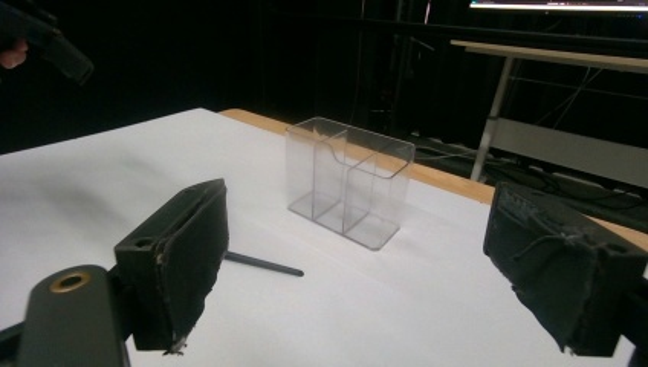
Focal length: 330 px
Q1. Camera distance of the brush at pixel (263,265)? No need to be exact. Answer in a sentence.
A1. The image puts the brush at pixel (263,265) at a depth of 0.31 meters.

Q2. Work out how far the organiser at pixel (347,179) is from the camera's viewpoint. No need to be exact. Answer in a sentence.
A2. The organiser at pixel (347,179) sits 0.33 meters from the camera.

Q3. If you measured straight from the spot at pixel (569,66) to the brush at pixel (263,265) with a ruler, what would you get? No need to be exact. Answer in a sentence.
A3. The distance from the spot at pixel (569,66) to the brush at pixel (263,265) is 1.81 meters.

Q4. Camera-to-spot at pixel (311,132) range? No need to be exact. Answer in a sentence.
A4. The distance from the camera to the spot at pixel (311,132) is 0.38 meters.

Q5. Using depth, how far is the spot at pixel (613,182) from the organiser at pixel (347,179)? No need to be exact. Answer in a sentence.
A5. A straight line from the spot at pixel (613,182) to the organiser at pixel (347,179) would be 2.09 meters long.

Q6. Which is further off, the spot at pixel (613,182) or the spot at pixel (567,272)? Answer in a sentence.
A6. Measured from the camera, the farther of the spot at pixel (613,182) and the spot at pixel (567,272) is the spot at pixel (613,182).

